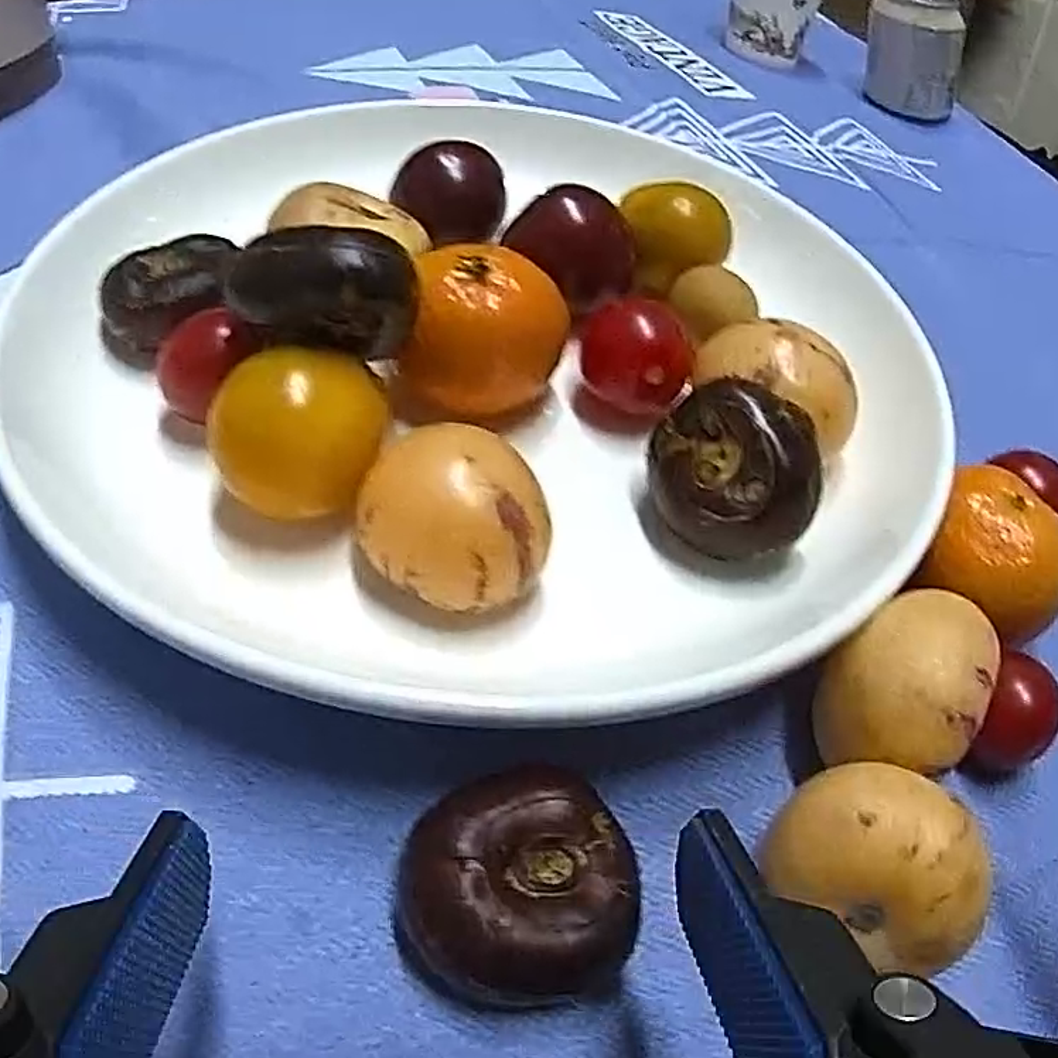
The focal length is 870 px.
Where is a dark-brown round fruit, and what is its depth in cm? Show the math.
Position in the image: (515, 893)
Endpoints: (398, 886), (638, 886)
Apparent size = 638 - 398 = 240 px
Actual size: about 4.0 cm
Depth = focal length * actual size / apparent size = 870 * 4.0 / 240 = 14.5 cm
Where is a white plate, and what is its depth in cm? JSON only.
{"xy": [625, 631], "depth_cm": 18.3}
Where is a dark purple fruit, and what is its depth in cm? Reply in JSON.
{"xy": [444, 184], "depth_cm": 24.1}
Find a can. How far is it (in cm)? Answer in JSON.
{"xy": [917, 31], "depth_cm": 40.0}
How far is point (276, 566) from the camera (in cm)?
18.8
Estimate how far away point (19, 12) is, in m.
0.356
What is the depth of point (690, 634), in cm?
18.1
